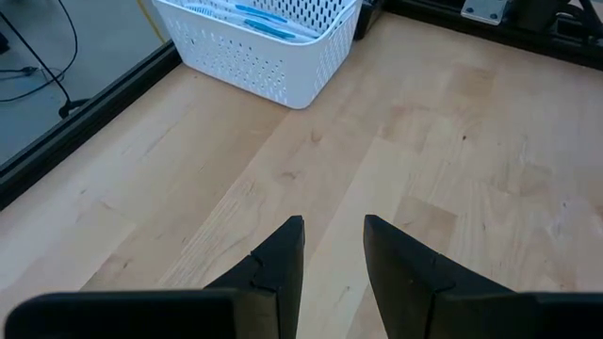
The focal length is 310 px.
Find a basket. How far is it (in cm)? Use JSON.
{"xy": [281, 70], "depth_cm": 28.1}
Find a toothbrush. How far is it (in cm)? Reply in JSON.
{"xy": [289, 24], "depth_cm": 35.5}
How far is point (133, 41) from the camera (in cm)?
175.0
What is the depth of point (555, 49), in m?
0.371
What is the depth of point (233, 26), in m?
0.263
